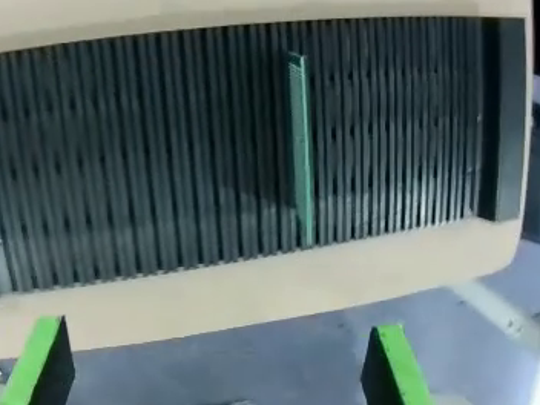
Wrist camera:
Give the 3D distance separating the long black ribbed rack near <180, 167> and the point at <249, 186>. Use a full sentence. Going straight from the long black ribbed rack near <180, 167> to the point at <249, 186> covers 0.054 m.
In this photo, does the long black ribbed rack near <180, 167> lie less than 0.21 m from the point the shot was taken from? (Y/N) N
Along the viewing direction, how far away is the point at <249, 186>? Use a full sentence. The camera's distance to the point at <249, 186> comes out to 0.409 m.
Depth reading at the point at <169, 79>? Use a full sentence. Along the camera's viewing axis, the point at <169, 79> is 0.367 m out.
Need the closer of the point at <180, 278> and the point at <269, 376> to the camera. Use a full sentence. For the point at <180, 278> versus the point at <269, 376>, closer to the camera is the point at <180, 278>.
From the camera, how far is the point at <292, 220>? Use a full sentence. The point at <292, 220> appears at a camera distance of 0.429 m.
